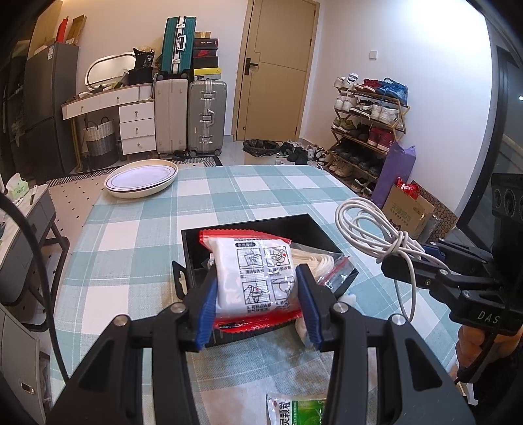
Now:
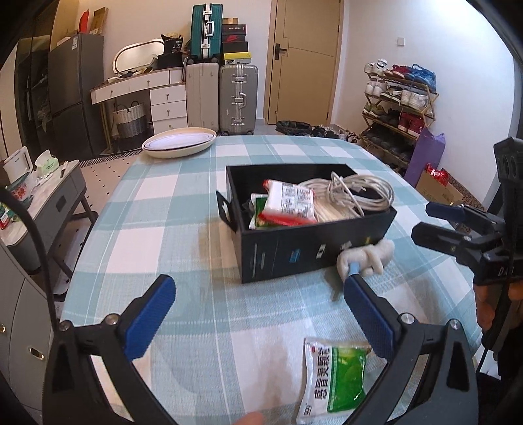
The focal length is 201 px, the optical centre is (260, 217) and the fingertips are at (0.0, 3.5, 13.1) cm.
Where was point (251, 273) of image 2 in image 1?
[212, 340]
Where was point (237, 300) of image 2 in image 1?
[202, 363]
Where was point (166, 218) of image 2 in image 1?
[130, 274]
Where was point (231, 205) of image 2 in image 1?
[187, 272]
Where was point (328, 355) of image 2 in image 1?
[288, 409]
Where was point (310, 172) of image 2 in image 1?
[268, 225]
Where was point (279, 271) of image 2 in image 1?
[239, 337]
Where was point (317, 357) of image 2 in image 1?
[278, 410]
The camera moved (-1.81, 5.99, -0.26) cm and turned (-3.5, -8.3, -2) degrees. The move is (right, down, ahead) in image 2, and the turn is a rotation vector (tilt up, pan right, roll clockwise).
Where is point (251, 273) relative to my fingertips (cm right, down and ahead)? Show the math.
Match in image 1: (212, 340)
Lens distortion: too large to triangulate
Depth ≈ 18.7 cm
Right of the camera ≈ -0.8 cm
Down from the camera ≈ 5.4 cm
From the fingertips = (right, down, depth) - fingertips = (-0.8, 5.4, 18.7) - (0.0, 3.5, 13.1) = (-0.8, 1.9, 5.6) cm
Would closing now pinch that exact spot? no
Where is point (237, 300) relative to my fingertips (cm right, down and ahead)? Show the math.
Match in image 1: (202, 363)
Lens distortion: too large to triangulate
Depth ≈ 18.3 cm
Right of the camera ≈ -2.2 cm
Down from the camera ≈ 8.1 cm
From the fingertips = (right, down, depth) - fingertips = (-2.2, 8.1, 18.3) - (0.0, 3.5, 13.1) = (-2.2, 4.6, 5.2) cm
Would closing now pinch that exact spot? no
